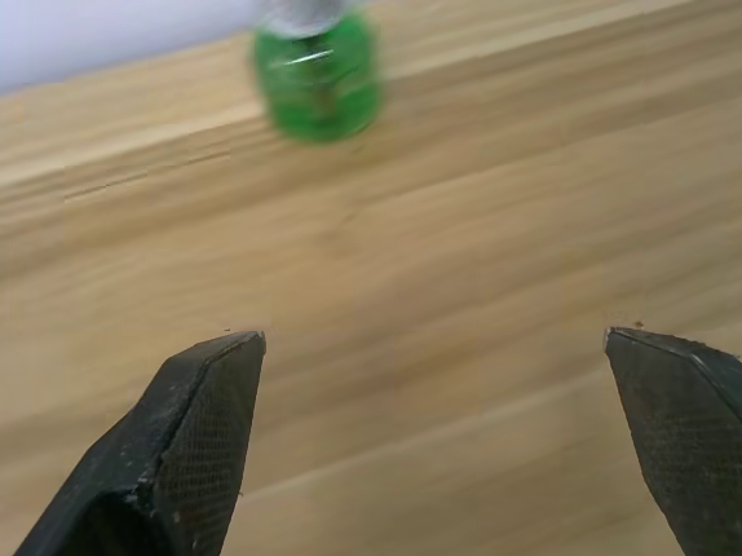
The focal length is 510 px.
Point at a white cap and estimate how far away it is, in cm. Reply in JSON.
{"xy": [308, 20], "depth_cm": 15.7}
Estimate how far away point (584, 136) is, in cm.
17.9
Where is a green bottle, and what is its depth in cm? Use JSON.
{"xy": [316, 70], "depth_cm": 16.8}
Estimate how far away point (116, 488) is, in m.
0.058
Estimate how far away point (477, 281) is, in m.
0.154
